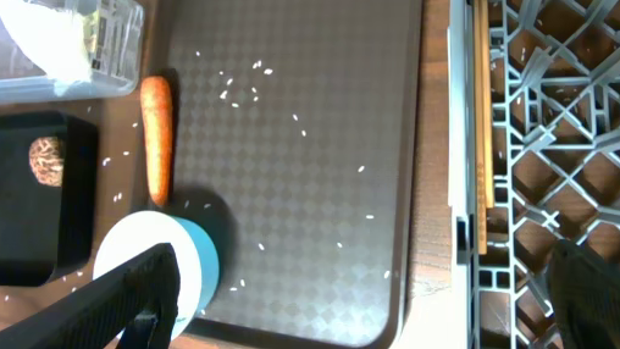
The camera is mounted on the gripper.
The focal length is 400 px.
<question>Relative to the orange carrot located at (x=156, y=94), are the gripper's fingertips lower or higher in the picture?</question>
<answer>lower</answer>
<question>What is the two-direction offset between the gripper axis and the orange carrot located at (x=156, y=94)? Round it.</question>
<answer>left: 0.22 metres and down: 0.07 metres</answer>
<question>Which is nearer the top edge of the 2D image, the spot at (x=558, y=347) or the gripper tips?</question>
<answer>the gripper tips</answer>
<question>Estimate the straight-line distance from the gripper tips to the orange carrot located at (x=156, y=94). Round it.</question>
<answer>0.39 metres</answer>
